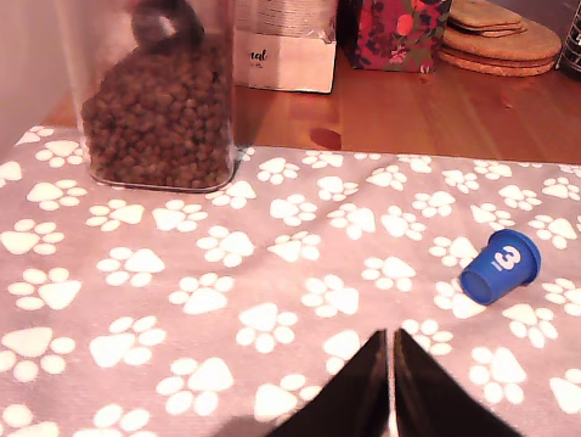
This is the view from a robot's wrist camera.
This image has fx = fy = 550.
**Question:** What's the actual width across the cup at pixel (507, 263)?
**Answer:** around 2.6 cm

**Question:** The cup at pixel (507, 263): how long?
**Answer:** around 4.4 cm

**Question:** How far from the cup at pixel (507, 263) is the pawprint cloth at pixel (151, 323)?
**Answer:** around 17.6 cm

